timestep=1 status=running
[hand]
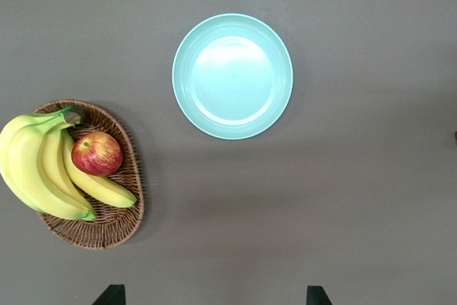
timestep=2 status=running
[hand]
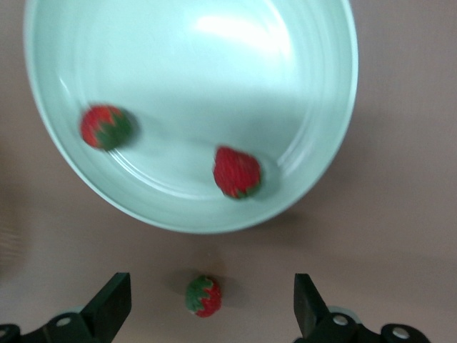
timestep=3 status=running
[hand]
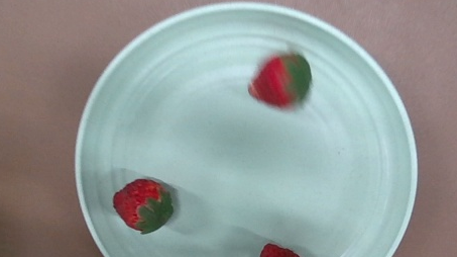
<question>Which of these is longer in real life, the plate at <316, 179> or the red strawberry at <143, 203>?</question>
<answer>the plate</answer>
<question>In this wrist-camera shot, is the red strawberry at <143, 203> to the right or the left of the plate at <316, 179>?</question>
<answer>left</answer>
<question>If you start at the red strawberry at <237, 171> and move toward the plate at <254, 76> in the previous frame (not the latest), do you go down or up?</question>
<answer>up</answer>
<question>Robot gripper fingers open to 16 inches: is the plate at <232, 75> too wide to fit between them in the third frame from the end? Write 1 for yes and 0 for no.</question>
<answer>0</answer>
